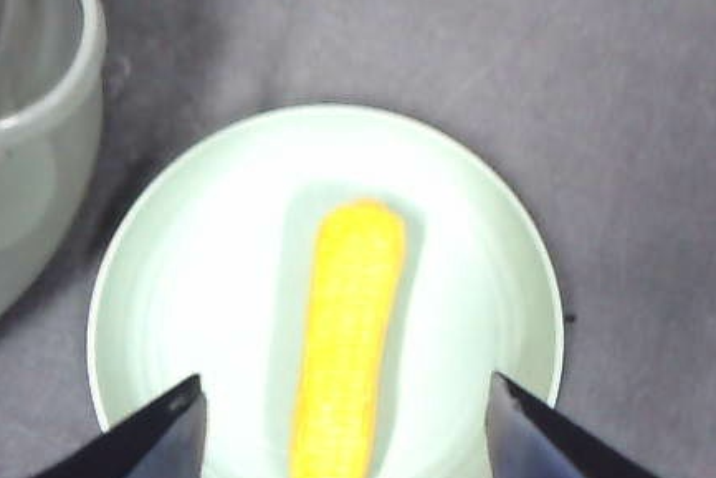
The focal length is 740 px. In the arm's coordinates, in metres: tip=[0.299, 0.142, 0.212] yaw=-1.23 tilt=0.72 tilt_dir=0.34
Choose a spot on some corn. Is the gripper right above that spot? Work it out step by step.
Corn: at (344, 351)
Going straight down, the gripper lands at: (341, 461)
Gap right in the image ≈ 0.000 m
Gap up in the image ≈ 0.042 m
Image right, in the arm's axes = (cos(yaw), sin(yaw)) = (cos(-1.23), sin(-1.23)) = (0.334, -0.942)
Image up, in the arm's axes = (-sin(yaw), cos(yaw)) = (0.942, 0.334)
Move = gap right × image right + gap up × image up = 0.000 × (0.334, -0.942) + 0.042 × (0.942, 0.334) = (0.040, 0.014) m
Goal = tip + move = (0.299, 0.142) + (0.040, 0.014) = (0.339, 0.156) m
Distance to move = √(0.040² + 0.014²) = 0.042 m
Lined up (within 0.02 m)? 0.042 ≥ 0.02, so no
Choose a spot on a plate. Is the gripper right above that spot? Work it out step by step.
Plate: at (171, 301)
Going straight down, the gripper lands at: (341, 461)
Gap right in the image ≈ -0.079 m
Gap up in the image ≈ 0.070 m
Image right, in the arm's axes = (cos(yaw), sin(yaw)) = (cos(-1.23), sin(-1.23)) = (0.334, -0.942)
Image up, in the arm's axes = (-sin(yaw), cos(yaw)) = (0.942, 0.334)
Move = gap right × image right + gap up × image up = -0.079 × (0.334, -0.942) + 0.070 × (0.942, 0.334) = (0.040, 0.098) m
Goal = tip + move = (0.299, 0.142) + (0.040, 0.098) = (0.339, 0.240) m
Distance to move = √(0.040² + 0.098²) = 0.106 m
Lined up (within 0.02 m)? 0.106 ≥ 0.02, so no
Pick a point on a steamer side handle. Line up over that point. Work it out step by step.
Steamer side handle: at (93, 33)
Going straight down, the gripper lands at: (341, 461)
Gap right in the image ≈ -0.084 m
Gap up in the image ≈ 0.127 m
Image right, in the arm's axes = (cos(yaw), sin(yaw)) = (cos(-1.23), sin(-1.23)) = (0.334, -0.942)
Image up, in the arm's axes = (-sin(yaw), cos(yaw)) = (0.942, 0.334)
Move = gap right × image right + gap up × image up = -0.084 × (0.334, -0.942) + 0.127 × (0.942, 0.334) = (0.092, 0.122) m
Goal = tip + move = (0.299, 0.142) + (0.092, 0.122) = (0.391, 0.264) m
Distance to move = √(0.092² + 0.122²) = 0.153 m
Lined up already (within 0.02 m)? 0.153 ≥ 0.02, so no
